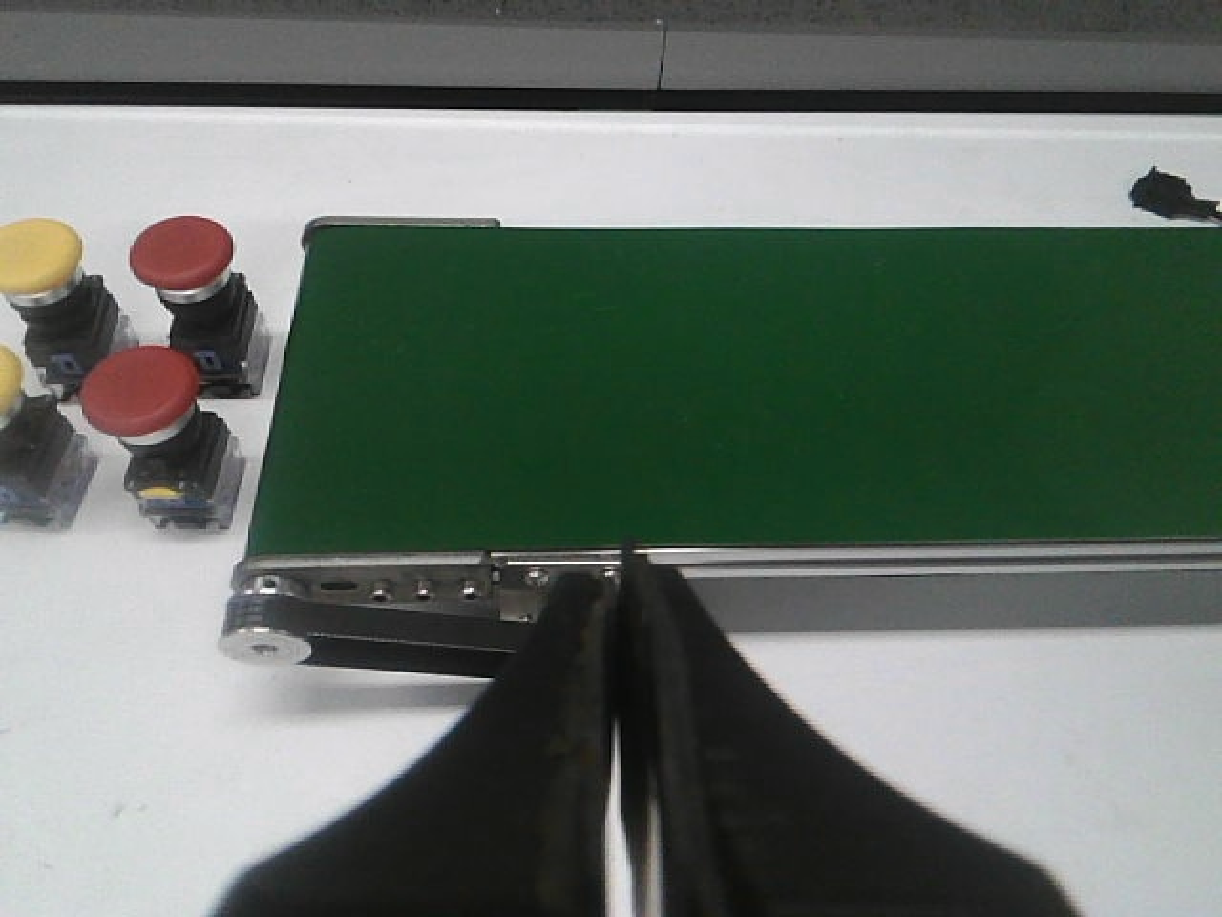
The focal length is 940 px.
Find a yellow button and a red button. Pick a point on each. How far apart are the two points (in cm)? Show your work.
Yellow button: pixel (41, 249), depth ≈ 36.9 cm
Red button: pixel (180, 253), depth ≈ 37.0 cm
Offset across the image ≈ 5.3 cm
Depth offset = 37.0 - 36.9 = 0.1 cm
Straight-line distance = √(offset across the image² + depth offset²) = √(5.3² + 0.1²) = 5.3 cm
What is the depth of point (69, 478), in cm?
38.0
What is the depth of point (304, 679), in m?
0.35
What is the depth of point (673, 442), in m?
0.34
